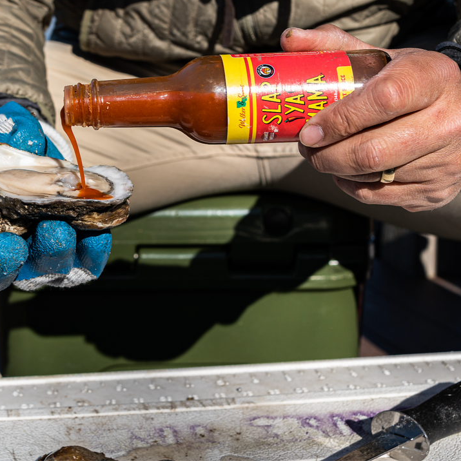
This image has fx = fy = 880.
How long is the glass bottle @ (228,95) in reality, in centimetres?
about 17.0 cm
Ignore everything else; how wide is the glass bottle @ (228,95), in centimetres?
about 4.5 cm
